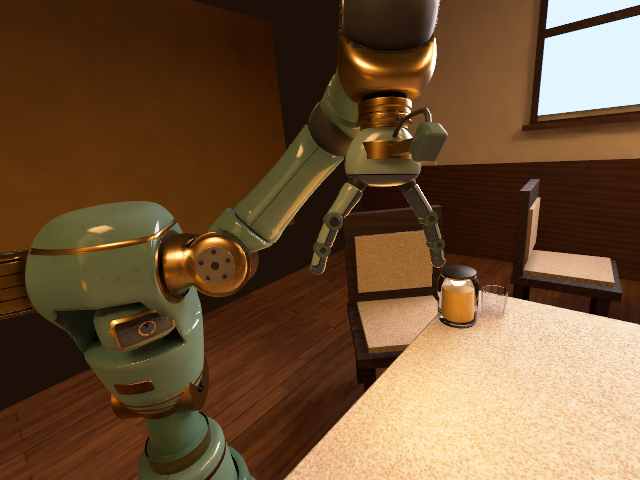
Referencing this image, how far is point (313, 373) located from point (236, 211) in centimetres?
167.9

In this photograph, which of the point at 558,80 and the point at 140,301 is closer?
the point at 140,301

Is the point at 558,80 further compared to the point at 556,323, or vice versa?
the point at 558,80

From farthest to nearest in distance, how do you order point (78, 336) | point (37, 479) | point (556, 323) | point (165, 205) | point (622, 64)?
point (165, 205) > point (622, 64) > point (37, 479) > point (556, 323) > point (78, 336)

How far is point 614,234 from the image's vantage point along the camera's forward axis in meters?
2.648

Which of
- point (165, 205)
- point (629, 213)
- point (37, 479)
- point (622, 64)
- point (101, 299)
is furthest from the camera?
point (165, 205)

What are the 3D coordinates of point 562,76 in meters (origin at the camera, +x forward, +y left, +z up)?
(2.592, -1.991, 1.342)

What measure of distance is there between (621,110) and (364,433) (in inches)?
126.00

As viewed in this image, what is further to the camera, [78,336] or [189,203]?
[189,203]

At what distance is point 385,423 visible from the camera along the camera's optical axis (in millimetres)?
621

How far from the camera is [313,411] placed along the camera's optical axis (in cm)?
163.9

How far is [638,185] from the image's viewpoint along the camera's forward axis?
8.122 ft

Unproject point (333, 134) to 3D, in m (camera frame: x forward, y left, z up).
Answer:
(0.432, -0.018, 0.144)

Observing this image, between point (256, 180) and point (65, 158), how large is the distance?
2436 millimetres

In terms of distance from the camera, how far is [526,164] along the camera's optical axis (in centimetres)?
292.6

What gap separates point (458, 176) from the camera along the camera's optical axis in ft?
11.010

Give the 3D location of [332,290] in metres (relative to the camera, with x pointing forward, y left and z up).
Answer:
(2.993, -0.119, -0.479)

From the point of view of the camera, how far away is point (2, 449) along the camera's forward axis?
5.213ft

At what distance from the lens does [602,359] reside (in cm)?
73.3

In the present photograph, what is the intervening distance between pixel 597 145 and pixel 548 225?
2.445 feet

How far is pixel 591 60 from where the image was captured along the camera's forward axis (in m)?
2.456

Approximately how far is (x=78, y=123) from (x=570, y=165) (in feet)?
15.694

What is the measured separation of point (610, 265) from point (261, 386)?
212.6cm
